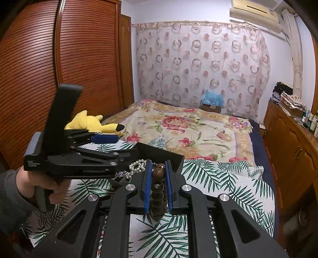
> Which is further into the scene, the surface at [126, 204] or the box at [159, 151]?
The box at [159, 151].
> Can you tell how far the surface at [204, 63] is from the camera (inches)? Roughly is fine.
62 in.
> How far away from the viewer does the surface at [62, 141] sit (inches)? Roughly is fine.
4 in.
